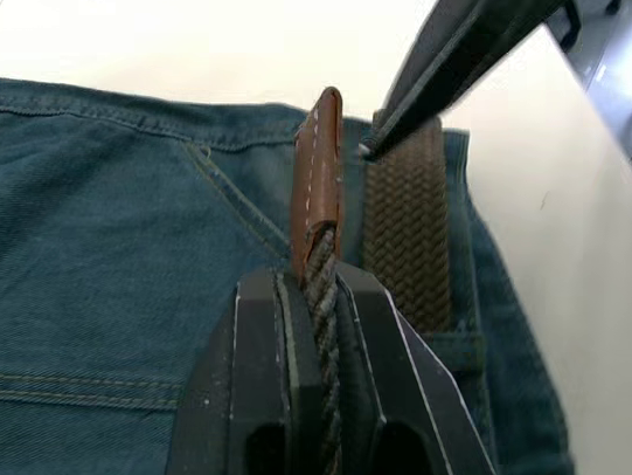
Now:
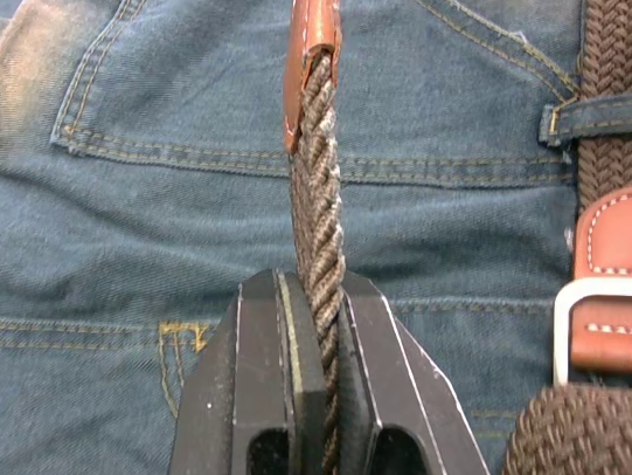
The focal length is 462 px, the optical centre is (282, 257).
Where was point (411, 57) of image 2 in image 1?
[220, 264]
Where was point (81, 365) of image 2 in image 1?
out of view
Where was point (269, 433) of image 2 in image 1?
on the gripper
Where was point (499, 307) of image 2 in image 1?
out of view
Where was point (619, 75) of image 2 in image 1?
hidden
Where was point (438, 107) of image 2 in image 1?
hidden
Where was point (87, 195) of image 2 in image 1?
out of view
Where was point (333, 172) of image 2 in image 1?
moved
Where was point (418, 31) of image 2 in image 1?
[228, 234]
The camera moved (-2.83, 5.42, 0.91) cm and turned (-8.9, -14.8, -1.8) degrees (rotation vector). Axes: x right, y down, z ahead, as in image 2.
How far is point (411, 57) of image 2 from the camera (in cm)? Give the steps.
Match in image 1: (220, 264)
Lens distortion: small
Without the rotation = (220, 264) rotated by (8.9, 14.8, 1.8) degrees = (341, 191)
Disparity in y = 191 − 57 = 134 px
Pixels from centre = 191 − 257 = -66 px
Depth = (focal length × move down − pixels from centre × move ahead) / disparity = (462 × 5.42 − (-66) × 0.91) / 134 = (2504.04 − (-60.06)) / 134 = 2564.1 / 134 = 19.1 cm
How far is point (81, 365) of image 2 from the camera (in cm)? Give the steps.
Match in image 1: out of view, so can't triangulate
Depth ≈ 14.8 cm
